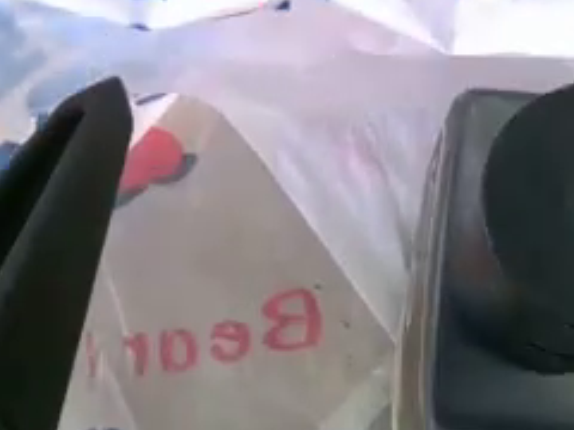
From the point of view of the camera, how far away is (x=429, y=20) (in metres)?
0.13

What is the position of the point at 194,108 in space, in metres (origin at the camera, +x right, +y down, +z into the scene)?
(-0.026, -0.032, 0.232)

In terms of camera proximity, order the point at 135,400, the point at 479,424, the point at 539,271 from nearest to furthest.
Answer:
1. the point at 539,271
2. the point at 479,424
3. the point at 135,400

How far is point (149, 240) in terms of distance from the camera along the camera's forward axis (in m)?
0.23

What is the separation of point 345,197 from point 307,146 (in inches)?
0.71

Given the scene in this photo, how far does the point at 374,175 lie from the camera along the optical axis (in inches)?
8.68

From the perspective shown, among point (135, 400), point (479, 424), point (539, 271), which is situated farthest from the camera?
point (135, 400)

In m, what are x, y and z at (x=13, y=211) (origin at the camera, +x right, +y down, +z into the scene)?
(-0.032, -0.001, 0.098)

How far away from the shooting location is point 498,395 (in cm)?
11.6

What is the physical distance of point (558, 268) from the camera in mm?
87

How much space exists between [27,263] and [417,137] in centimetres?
14.0

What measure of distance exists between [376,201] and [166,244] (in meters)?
0.06

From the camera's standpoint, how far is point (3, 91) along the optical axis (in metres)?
0.19

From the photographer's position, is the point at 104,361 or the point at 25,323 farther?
the point at 104,361

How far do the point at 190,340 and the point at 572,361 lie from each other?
5.21 inches

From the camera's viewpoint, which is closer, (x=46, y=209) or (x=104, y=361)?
(x=46, y=209)

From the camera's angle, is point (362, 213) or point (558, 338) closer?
point (558, 338)

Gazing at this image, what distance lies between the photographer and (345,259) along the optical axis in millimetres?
223

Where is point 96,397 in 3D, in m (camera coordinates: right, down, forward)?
(-0.048, 0.046, 0.214)

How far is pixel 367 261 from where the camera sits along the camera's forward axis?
22.2 cm

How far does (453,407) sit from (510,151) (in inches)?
1.74

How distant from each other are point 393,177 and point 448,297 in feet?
0.34

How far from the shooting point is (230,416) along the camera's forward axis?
21.4cm
